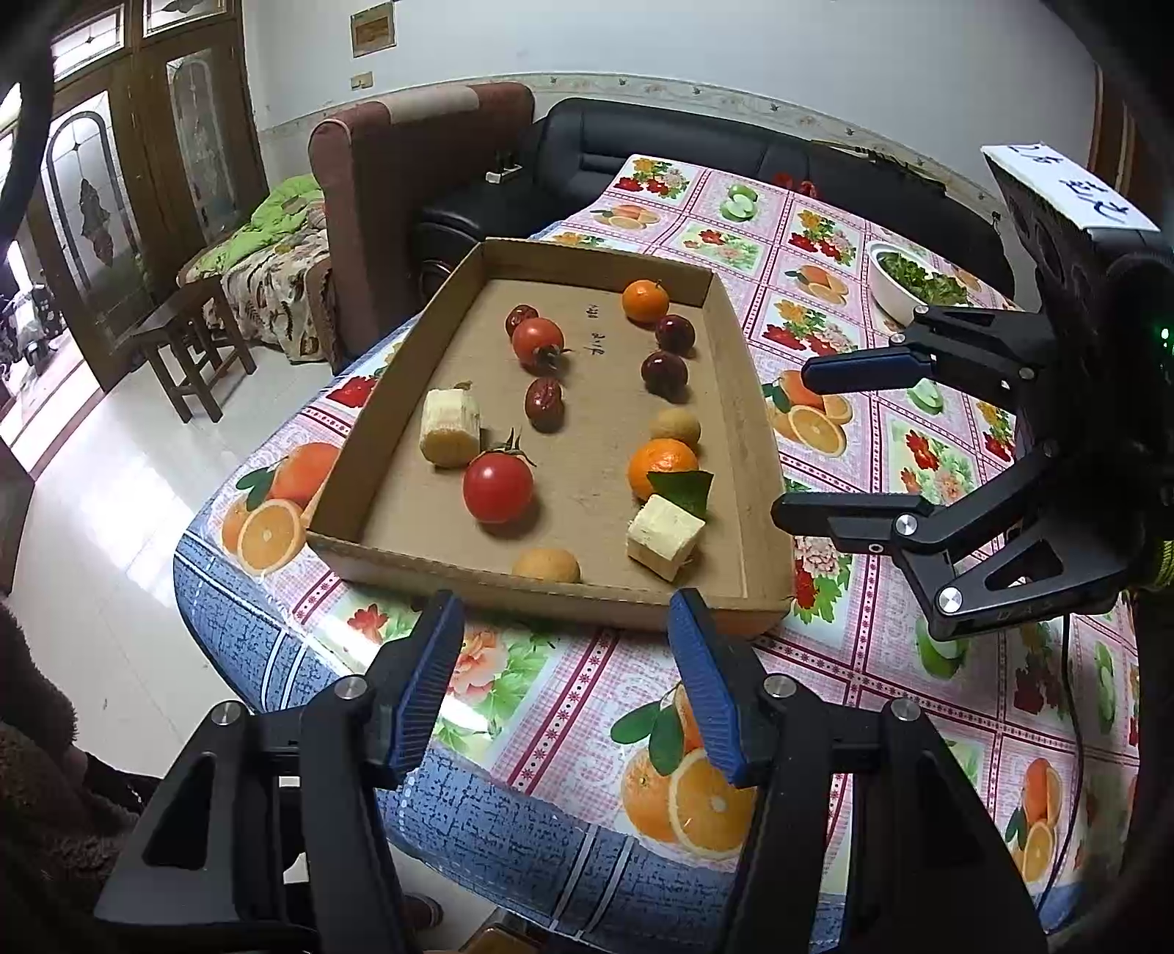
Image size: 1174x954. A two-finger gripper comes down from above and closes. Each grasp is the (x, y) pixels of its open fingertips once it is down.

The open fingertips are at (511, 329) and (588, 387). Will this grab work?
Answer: Yes

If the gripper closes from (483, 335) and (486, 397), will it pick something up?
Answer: No

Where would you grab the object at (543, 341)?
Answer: [[497, 358], [580, 359]]

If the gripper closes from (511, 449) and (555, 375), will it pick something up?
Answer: No

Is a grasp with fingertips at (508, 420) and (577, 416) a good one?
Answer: Yes

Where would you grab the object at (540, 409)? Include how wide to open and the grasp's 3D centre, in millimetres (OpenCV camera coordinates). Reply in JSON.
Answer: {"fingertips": [[507, 409], [577, 413]], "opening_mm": 41, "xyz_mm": [-13, -40, 257]}

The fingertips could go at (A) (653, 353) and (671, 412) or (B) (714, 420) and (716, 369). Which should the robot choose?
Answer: A

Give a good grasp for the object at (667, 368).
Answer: [[621, 372], [703, 385]]

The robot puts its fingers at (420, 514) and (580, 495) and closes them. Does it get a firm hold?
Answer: Yes

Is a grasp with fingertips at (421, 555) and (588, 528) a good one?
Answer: No

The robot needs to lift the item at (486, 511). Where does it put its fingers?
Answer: [[445, 509], [555, 495]]

